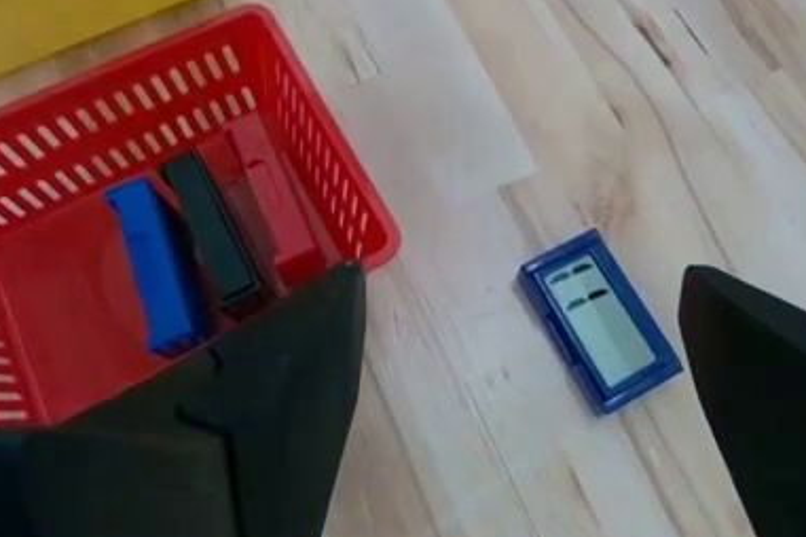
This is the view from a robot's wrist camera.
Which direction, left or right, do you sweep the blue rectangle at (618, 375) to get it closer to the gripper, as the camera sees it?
left
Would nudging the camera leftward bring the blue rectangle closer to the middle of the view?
no
